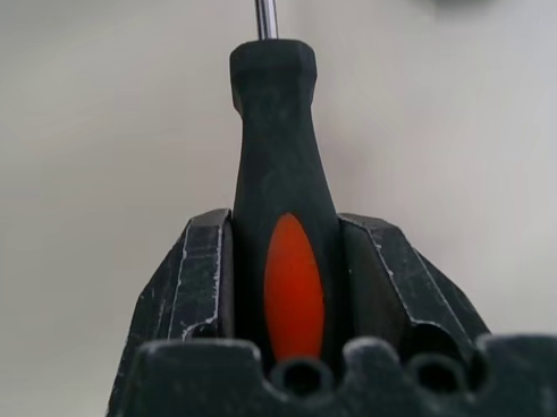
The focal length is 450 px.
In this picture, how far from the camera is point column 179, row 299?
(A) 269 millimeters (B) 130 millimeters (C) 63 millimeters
(C) 63 millimeters
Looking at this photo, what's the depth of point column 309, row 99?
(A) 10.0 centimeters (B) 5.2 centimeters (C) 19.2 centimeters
(A) 10.0 centimeters
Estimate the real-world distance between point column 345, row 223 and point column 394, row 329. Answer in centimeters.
2.9 centimeters
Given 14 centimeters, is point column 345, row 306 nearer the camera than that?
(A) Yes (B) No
(A) Yes
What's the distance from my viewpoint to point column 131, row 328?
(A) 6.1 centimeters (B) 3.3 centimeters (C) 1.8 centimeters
(A) 6.1 centimeters
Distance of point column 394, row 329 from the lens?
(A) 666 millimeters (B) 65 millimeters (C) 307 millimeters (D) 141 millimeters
(B) 65 millimeters
